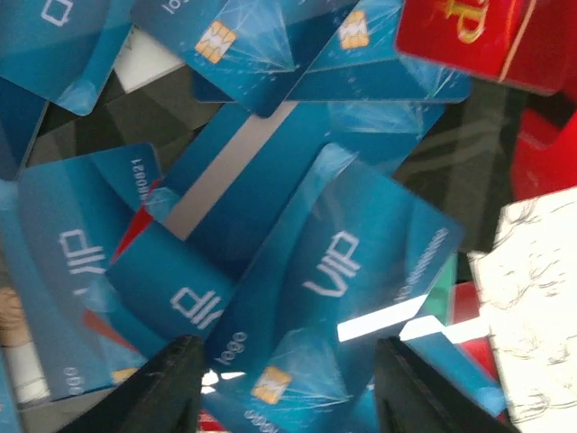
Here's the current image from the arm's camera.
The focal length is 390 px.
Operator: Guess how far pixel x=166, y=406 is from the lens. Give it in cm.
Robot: Depth: 6.3 cm.
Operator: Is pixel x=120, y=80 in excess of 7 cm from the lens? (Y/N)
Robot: Y
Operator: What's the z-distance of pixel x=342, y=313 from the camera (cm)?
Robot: Looks like 12.4 cm.
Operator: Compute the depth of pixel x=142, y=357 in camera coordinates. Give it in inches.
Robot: About 4.9 in from the camera.
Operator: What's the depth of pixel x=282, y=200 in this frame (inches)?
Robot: Looks like 4.8 in.
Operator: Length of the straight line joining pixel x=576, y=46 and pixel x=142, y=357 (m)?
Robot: Best guess: 0.169 m.
